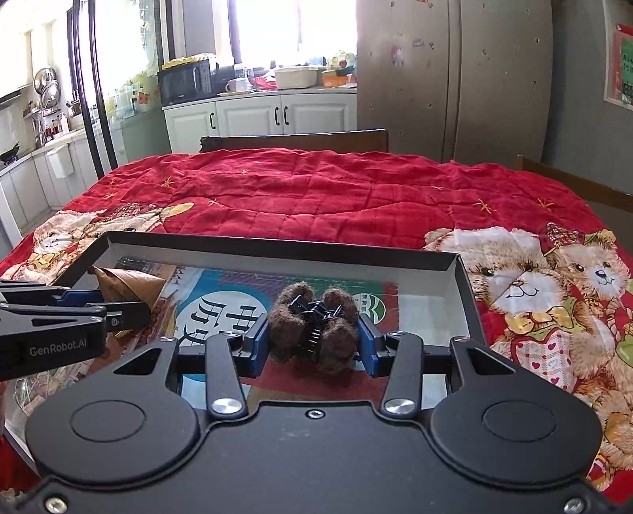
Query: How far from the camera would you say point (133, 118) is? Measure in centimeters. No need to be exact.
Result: 163 centimeters, roughly.
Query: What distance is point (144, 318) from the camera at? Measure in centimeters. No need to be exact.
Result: The depth is 18 centimeters.
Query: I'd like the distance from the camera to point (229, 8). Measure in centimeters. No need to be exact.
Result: Close to 161 centimeters.
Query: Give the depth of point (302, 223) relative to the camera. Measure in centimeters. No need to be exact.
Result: 30 centimeters, roughly.
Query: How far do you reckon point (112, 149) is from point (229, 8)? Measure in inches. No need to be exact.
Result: About 54 inches, straight-line.
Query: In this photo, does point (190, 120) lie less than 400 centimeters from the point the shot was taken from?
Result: Yes.
